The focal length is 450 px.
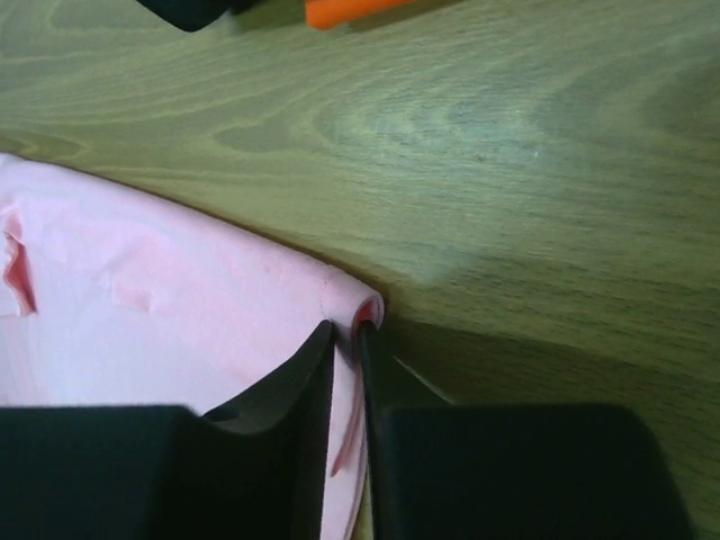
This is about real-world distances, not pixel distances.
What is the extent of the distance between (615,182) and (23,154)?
409 millimetres

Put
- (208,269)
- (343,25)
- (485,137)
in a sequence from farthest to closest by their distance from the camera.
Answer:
(208,269) → (343,25) → (485,137)

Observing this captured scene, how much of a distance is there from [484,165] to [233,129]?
10.8cm

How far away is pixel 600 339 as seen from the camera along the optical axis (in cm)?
10.9

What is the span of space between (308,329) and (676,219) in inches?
4.57

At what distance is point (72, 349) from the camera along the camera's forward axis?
14.01 inches

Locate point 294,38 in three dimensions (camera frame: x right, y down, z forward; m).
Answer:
(-0.023, -0.080, 0.150)

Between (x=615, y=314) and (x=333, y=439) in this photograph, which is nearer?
(x=615, y=314)

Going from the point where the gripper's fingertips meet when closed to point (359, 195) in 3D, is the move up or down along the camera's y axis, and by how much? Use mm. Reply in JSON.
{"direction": "up", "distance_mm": 45}

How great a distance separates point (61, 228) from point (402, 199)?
28.2cm

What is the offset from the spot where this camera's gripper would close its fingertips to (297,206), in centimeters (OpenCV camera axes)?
(-1.9, -4.4, 1.6)

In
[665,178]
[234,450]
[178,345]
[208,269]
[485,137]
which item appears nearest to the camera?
[234,450]

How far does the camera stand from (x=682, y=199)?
0.093 meters

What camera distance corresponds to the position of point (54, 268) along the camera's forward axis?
1.124 feet

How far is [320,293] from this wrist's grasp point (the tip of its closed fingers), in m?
0.016

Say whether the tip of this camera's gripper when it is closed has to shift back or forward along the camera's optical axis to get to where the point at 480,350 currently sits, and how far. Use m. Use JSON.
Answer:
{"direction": "back", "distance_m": 0.019}

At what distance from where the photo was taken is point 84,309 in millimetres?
320

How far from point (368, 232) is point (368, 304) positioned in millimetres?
24

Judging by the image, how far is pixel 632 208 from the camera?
3.90 inches

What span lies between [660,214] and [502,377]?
0.059 m

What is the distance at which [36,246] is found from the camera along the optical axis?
1.166ft

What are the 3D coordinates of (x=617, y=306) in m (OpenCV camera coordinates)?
(0.061, 0.008, 0.105)

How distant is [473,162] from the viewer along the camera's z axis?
12.0 cm

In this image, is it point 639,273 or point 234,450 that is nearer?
point 234,450

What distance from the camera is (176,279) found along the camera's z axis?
0.222 m

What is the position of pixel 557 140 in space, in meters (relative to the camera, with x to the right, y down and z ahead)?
(0.047, -0.032, 0.106)

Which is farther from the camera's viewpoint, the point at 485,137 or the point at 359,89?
the point at 359,89
